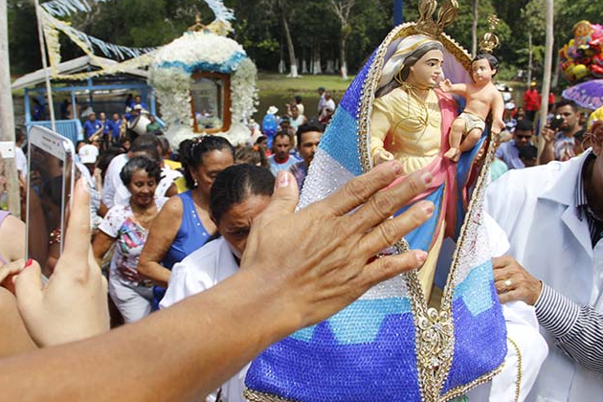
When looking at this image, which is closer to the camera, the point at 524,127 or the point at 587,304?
the point at 587,304

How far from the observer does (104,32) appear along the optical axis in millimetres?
28494

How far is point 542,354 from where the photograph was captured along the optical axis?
1.90 m

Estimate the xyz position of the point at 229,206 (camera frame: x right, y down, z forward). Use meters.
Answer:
(-0.30, 0.02, 2.43)

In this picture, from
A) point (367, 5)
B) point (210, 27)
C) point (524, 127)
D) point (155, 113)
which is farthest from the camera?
point (367, 5)

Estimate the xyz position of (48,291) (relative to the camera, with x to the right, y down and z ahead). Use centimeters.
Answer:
(-54, 19, 122)

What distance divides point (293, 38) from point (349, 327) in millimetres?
42166

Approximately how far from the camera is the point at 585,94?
8.96 metres

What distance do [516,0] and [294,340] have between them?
129 ft

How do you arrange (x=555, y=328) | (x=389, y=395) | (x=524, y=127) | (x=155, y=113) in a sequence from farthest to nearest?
(x=155, y=113)
(x=524, y=127)
(x=555, y=328)
(x=389, y=395)

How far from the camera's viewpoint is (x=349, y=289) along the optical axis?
0.99 metres

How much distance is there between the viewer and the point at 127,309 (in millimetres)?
3693

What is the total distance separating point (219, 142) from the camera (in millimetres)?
3818

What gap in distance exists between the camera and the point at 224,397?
2042 millimetres

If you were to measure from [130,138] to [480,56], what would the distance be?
893 centimetres

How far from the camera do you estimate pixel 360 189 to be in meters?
1.02

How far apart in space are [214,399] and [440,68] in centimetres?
169

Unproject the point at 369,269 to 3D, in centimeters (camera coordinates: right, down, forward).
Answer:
(12, 12, 101)

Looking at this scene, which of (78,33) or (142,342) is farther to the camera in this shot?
(78,33)

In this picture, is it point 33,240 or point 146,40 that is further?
point 146,40

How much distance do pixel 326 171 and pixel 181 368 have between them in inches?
35.9

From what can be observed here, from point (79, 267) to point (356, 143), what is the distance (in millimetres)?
762

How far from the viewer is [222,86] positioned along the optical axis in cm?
996
